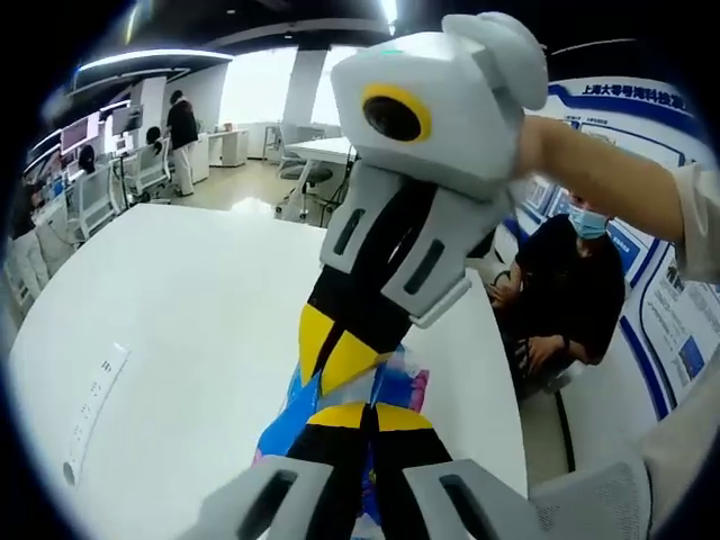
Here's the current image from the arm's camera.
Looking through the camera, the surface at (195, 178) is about 227.3cm away.
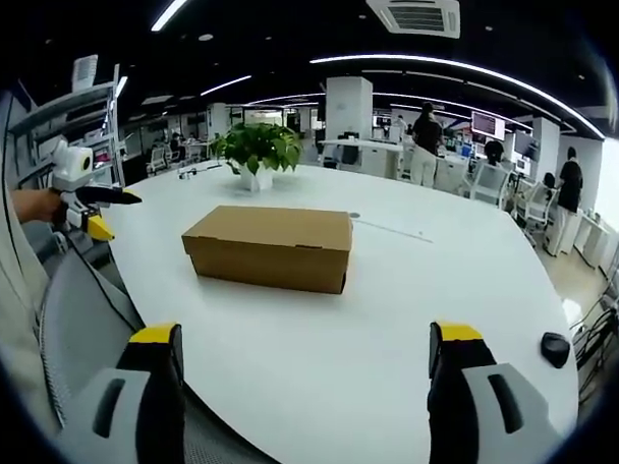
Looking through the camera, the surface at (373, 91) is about 516.4cm away.
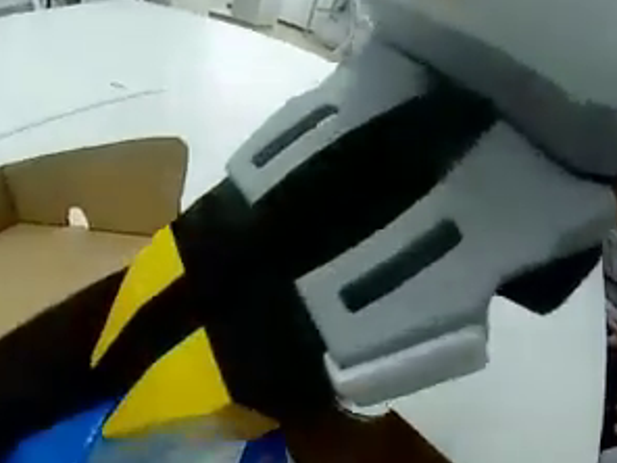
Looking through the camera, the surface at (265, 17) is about 402.4cm away.
